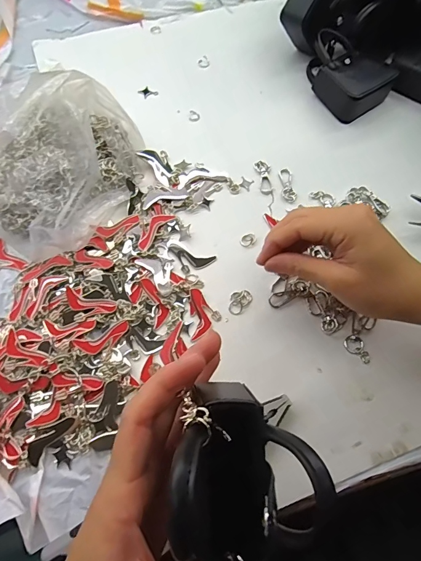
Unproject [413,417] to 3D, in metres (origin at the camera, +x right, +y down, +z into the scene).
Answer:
(0.166, 0.113, 0.295)

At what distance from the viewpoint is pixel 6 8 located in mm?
463

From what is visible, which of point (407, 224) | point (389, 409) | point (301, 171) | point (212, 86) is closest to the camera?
point (389, 409)

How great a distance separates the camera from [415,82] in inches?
16.71

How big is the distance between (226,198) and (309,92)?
0.181 m

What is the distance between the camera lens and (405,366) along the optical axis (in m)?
0.311

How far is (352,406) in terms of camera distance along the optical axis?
29.8 centimetres

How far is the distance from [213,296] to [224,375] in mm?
72

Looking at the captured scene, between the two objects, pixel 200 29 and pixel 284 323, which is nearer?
pixel 284 323

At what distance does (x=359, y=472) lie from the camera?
0.278m

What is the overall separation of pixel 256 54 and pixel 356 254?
346mm

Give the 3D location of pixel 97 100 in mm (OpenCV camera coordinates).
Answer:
(-102, -163, 328)

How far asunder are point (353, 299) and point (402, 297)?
0.031 m

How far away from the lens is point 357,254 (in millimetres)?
248

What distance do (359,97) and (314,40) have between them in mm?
90

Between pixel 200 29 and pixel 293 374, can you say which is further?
pixel 200 29

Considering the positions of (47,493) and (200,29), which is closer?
(47,493)

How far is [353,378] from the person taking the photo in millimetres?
307

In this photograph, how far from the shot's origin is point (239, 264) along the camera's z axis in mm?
343

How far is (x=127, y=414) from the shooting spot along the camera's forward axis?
6.84 inches

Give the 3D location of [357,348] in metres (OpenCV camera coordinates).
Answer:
(0.129, 0.059, 0.316)

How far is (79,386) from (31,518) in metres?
0.092

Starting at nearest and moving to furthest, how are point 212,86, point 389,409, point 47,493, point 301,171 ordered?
point 47,493 < point 389,409 < point 301,171 < point 212,86
